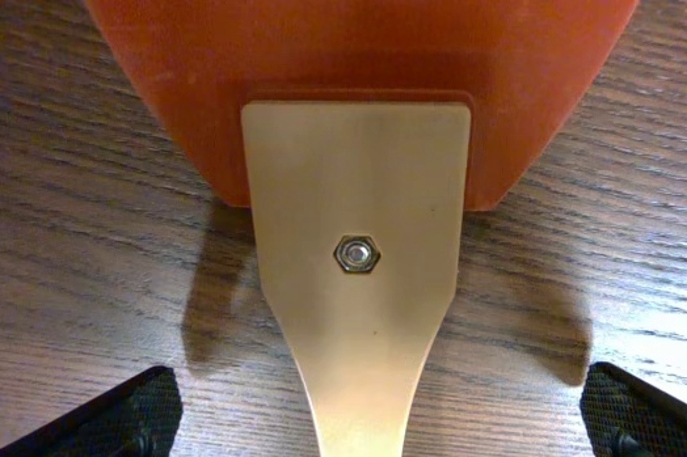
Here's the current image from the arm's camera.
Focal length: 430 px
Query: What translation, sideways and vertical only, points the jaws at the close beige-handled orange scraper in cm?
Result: 0.2 left / 6.1 up
